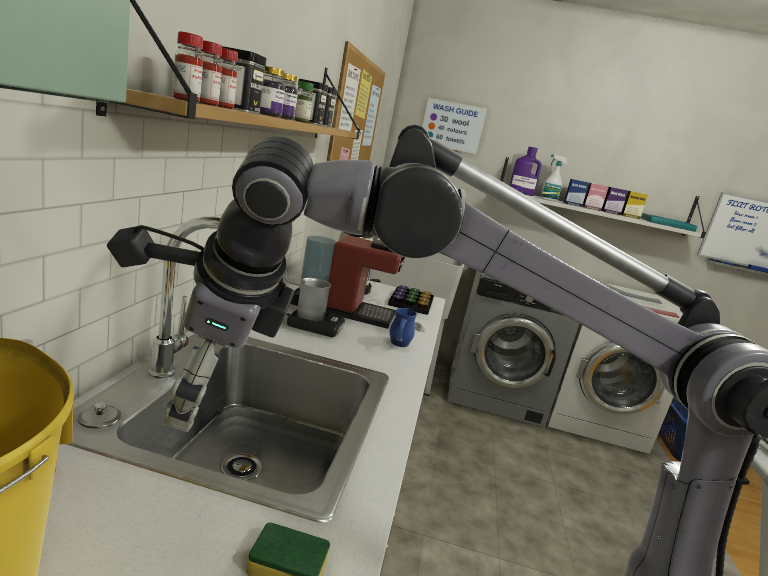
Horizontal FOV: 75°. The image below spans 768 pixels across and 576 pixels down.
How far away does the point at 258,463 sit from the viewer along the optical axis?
3.623 ft

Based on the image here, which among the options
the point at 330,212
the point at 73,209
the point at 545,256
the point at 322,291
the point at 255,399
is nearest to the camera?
the point at 330,212

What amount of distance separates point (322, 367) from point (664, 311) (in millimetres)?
2291

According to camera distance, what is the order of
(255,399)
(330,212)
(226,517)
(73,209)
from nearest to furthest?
(330,212)
(226,517)
(73,209)
(255,399)

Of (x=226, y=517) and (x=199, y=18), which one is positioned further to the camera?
(x=199, y=18)

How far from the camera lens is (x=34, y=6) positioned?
12.67 inches

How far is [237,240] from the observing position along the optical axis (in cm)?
35.7

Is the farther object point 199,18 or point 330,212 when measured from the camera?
point 199,18

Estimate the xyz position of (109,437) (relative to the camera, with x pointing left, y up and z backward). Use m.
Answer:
(0.463, -0.252, -0.838)

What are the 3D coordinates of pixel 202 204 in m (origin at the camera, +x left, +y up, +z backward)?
(0.438, 0.202, -1.198)

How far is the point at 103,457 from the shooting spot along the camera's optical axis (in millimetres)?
794

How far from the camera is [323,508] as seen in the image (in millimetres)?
779

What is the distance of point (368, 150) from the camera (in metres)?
2.750

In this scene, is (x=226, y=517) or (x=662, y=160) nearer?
(x=226, y=517)

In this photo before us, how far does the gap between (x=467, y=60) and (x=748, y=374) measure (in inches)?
122.85

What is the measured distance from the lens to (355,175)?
12.98 inches

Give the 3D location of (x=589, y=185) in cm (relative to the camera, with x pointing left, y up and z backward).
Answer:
(-125.4, 62.5, -302.9)

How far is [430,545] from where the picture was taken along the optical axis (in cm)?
195.4

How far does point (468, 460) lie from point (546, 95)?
7.260 feet

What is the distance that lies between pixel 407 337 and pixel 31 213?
0.945 meters

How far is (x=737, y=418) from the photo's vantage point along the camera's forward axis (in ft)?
1.187

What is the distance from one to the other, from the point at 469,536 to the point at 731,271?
2.414 metres

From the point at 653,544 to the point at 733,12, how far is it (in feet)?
10.159
